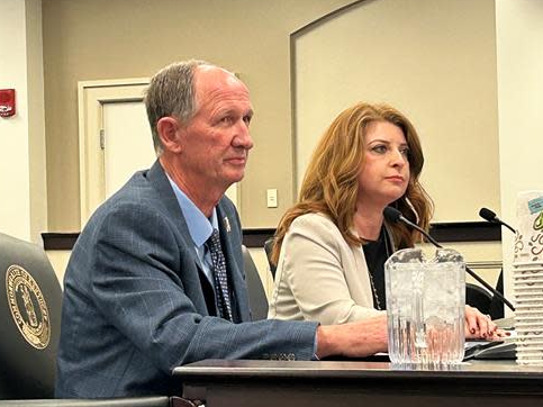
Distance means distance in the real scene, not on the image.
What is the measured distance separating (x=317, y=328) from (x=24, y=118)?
803 centimetres

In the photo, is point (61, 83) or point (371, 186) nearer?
point (371, 186)

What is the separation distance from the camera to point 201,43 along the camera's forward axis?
961cm

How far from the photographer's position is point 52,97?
1001 cm

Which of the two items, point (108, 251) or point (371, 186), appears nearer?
point (108, 251)

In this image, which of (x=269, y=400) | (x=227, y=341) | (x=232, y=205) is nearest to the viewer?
(x=269, y=400)

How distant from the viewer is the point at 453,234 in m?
8.25

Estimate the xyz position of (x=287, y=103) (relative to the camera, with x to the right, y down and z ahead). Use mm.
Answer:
(109, -685, 9321)

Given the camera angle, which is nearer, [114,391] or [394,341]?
[394,341]

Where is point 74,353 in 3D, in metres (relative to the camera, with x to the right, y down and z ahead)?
(-0.32, 0.25, 2.22)

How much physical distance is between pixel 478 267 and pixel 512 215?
2.74 metres

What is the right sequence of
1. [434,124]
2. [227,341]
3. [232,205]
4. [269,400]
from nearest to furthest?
[269,400] < [227,341] < [232,205] < [434,124]

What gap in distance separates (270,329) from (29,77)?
26.5ft

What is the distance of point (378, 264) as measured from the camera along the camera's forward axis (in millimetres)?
3070

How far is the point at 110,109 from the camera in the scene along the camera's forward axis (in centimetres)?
988

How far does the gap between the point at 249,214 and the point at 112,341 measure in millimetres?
7253

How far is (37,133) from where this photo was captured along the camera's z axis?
389 inches

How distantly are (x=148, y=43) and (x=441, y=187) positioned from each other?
7.82 feet

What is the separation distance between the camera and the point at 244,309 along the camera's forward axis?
2.41 m

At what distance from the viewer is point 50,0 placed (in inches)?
394

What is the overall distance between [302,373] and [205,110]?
90 cm

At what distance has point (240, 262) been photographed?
250 centimetres

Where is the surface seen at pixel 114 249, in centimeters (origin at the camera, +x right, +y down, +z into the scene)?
(-25, 7, 216)
